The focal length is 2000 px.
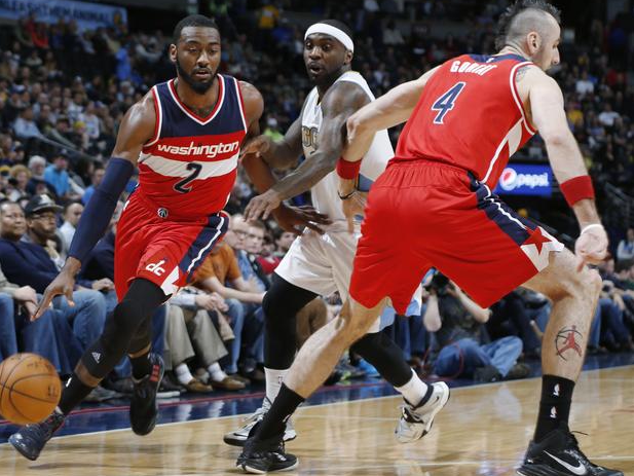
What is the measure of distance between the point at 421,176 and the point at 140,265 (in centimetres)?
193

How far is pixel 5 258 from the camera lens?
14164 mm

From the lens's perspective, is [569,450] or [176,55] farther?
[176,55]

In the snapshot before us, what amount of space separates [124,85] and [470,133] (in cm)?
2567

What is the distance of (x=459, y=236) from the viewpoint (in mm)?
7652

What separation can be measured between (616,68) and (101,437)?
42650 millimetres

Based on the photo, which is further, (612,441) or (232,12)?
(232,12)

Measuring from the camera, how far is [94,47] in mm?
35342

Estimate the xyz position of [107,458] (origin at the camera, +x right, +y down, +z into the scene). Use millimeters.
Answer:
(-982, 1030, 9359)

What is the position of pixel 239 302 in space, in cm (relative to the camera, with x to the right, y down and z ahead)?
(-64, 53, 1647)

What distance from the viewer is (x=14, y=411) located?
8.40m

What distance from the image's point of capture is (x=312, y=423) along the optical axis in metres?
12.0

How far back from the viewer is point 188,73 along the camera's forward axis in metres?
9.63

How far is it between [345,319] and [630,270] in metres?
19.8

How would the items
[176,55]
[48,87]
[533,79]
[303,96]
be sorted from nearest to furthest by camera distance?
[533,79], [176,55], [48,87], [303,96]

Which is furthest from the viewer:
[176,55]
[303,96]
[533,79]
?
[303,96]

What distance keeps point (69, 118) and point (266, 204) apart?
67.1 feet

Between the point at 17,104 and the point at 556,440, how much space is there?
67.7ft

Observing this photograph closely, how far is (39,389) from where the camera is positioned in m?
8.36

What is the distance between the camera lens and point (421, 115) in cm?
813

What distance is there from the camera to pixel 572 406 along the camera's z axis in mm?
13477

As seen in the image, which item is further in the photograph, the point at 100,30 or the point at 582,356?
the point at 100,30

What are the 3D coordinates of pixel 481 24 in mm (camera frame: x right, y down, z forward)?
(4280, -5564, 52000)
